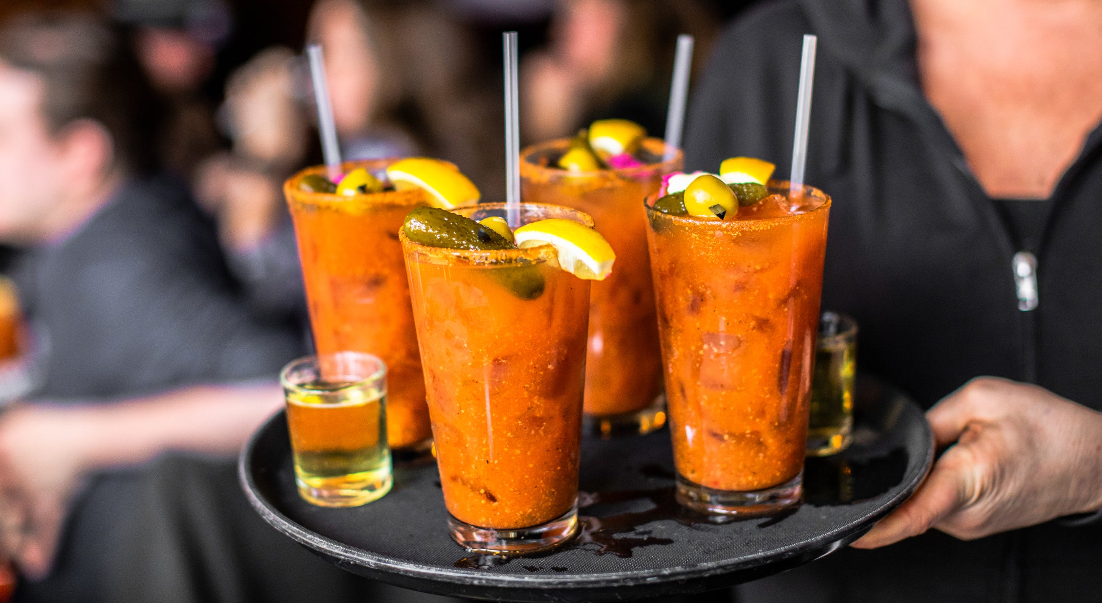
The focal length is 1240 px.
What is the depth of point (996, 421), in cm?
70.1
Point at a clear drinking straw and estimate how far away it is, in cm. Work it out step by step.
Pixel: (513, 135)
Edge pixels: (510, 31), (515, 227)
Apparent span = √((515 − 510)² + (227 − 31)²) = 196 px
True span ≈ 9.7 cm
Distance = focal length × true span / apparent span = 1240 × 9.7 / 196 = 61.4 cm
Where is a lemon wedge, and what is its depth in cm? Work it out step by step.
Pixel: (571, 246)
Edge pixels: (521, 226), (612, 265)
Apparent span = √((612 − 521)² + (265 − 226)²) = 99 px
True span ≈ 4.4 cm
Distance = focal length × true span / apparent span = 1240 × 4.4 / 99 = 55.1 cm
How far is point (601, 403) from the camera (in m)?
0.716
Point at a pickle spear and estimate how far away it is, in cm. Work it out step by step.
Pixel: (473, 240)
Edge pixels: (410, 212), (544, 287)
Apparent span = √((544 − 410)² + (287 − 212)²) = 154 px
True span ≈ 7.0 cm
Distance = focal length × true span / apparent span = 1240 × 7.0 / 154 = 56.4 cm
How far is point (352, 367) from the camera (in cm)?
67.5
